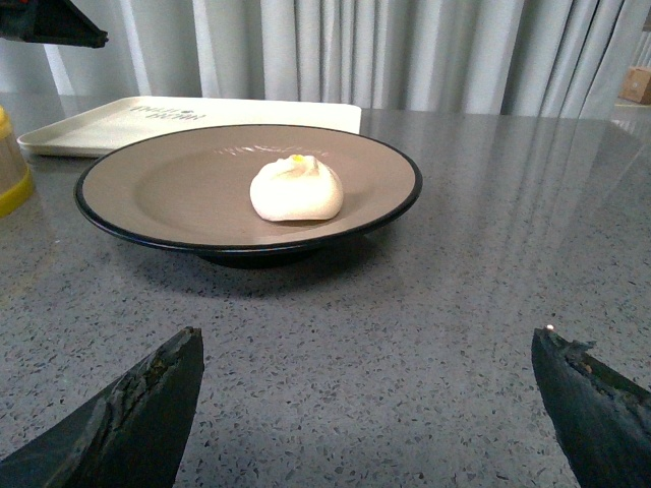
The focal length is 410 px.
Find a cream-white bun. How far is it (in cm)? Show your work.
Position in the image: (297, 189)
Edge pixels: (250, 189), (342, 186)
Apparent size = √((342 − 250)² + (189 − 186)²) = 92 px
True size ≈ 5.9 cm
Depth = focal length × true size / apparent size = 410 × 5.9 / 92 = 26.3 cm
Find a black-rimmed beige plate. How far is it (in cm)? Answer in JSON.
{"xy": [154, 183], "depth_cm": 29.0}
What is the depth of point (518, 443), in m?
0.158
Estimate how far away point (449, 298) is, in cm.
23.8
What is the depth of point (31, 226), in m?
0.306
